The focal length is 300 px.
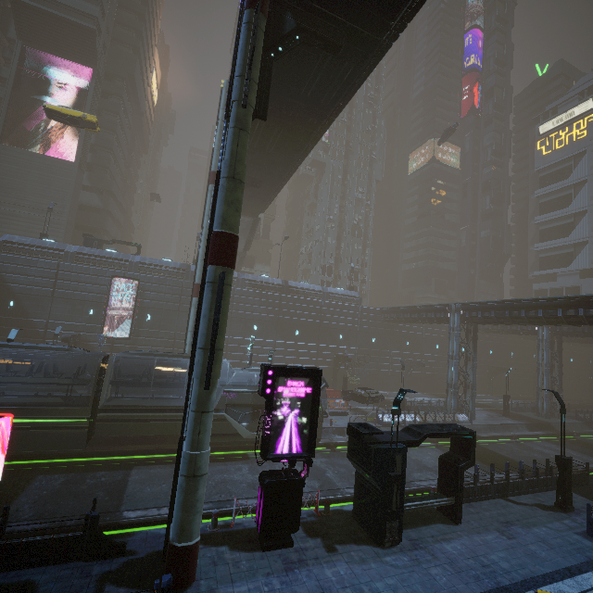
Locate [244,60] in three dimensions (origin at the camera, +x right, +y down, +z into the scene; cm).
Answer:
(-175, -789, 992)

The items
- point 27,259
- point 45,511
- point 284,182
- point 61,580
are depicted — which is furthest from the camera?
point 27,259

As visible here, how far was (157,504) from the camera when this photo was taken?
13.6 meters

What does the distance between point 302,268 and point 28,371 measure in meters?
53.2

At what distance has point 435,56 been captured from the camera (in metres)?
76.0

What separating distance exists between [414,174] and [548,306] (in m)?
62.8

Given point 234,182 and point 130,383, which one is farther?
point 130,383

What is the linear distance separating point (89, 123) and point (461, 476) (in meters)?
41.3

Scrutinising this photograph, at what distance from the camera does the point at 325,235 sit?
189 feet

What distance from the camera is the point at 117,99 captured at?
4669 cm

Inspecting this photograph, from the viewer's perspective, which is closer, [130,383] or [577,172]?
[130,383]

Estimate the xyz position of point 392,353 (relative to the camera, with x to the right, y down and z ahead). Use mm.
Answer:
(14332, 8516, 44312)

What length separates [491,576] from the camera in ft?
32.3

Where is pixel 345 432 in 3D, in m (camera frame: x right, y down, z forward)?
(3.98, 11.11, 24.27)

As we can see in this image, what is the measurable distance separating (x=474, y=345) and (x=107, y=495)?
3389 cm

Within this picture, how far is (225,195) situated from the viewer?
9375 mm

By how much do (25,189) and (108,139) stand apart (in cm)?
1378

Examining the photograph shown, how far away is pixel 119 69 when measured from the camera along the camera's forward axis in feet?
153

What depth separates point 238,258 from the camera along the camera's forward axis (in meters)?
42.9

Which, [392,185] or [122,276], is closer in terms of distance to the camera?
[122,276]

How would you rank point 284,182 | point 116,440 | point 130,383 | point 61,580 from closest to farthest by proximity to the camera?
point 61,580
point 130,383
point 116,440
point 284,182

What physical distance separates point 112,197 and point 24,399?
42080mm

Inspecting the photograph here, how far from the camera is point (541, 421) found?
3434 cm
